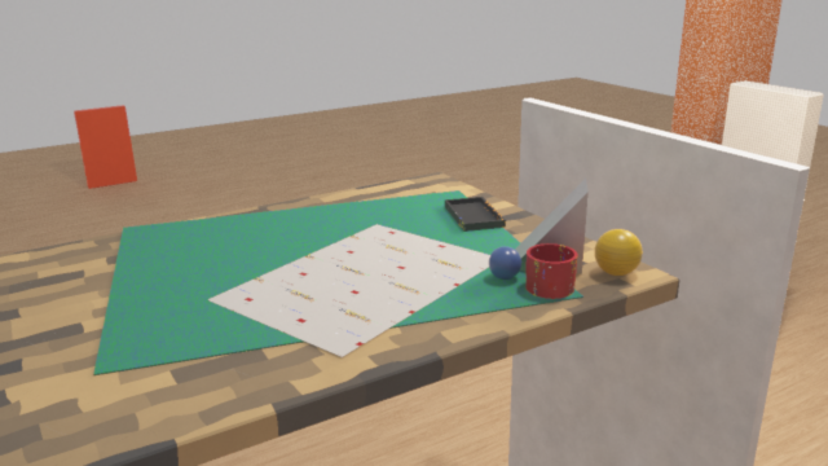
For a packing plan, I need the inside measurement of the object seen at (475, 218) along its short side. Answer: roughly 5.4 cm
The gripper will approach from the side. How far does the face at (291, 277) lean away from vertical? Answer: roughly 90 deg
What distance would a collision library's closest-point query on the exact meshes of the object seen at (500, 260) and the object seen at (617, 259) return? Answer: roughly 9.0 cm
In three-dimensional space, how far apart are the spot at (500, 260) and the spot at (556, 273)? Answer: roughly 7.2 cm
